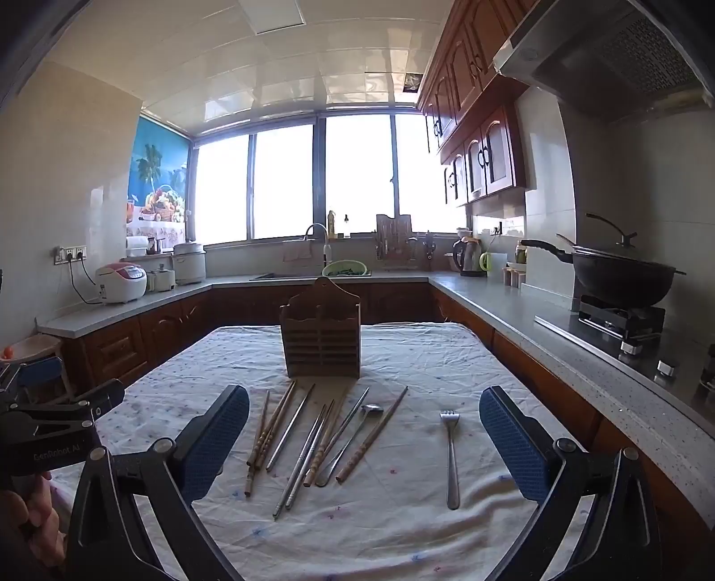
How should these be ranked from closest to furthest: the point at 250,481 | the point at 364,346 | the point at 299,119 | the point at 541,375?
the point at 250,481
the point at 541,375
the point at 364,346
the point at 299,119

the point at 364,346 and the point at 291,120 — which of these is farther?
the point at 291,120

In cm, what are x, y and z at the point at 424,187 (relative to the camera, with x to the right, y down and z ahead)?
(53.3, -103.9, 220.6)

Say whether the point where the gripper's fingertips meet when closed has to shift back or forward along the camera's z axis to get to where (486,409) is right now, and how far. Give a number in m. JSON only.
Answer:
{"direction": "back", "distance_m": 0.031}

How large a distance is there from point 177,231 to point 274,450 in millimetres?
2579

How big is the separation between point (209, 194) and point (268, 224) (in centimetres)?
75.5

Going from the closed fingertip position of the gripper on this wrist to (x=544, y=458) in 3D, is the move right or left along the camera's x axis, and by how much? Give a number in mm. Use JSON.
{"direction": "right", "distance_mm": 50}

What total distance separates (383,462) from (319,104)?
2652 mm

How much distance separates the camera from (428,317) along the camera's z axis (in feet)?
5.337

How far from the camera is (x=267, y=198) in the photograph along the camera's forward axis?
7.469 ft

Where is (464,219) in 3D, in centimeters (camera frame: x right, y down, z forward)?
(88.3, -76.9, 221.6)

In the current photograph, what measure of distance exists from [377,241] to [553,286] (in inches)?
52.15

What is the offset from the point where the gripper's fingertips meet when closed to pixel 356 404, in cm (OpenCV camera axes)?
(-1.1, 11.7, 28.5)

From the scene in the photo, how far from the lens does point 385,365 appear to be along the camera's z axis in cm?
55.9

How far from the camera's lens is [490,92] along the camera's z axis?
81.1cm

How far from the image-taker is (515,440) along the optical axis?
0.239 feet

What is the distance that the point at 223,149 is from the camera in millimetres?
2148

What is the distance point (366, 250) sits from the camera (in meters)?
2.115

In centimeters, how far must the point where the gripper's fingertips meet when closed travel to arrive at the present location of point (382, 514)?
18.2

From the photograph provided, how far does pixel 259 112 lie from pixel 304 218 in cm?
117.6

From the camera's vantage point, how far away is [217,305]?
1.689 meters

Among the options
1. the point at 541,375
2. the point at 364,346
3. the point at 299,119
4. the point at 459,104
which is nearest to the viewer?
the point at 541,375

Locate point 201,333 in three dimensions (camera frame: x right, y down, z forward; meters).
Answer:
(-1.034, 0.170, 1.538)

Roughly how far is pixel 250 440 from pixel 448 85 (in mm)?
1886

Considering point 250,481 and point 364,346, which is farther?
point 364,346

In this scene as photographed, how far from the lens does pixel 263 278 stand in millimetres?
1828

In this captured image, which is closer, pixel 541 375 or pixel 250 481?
pixel 250 481
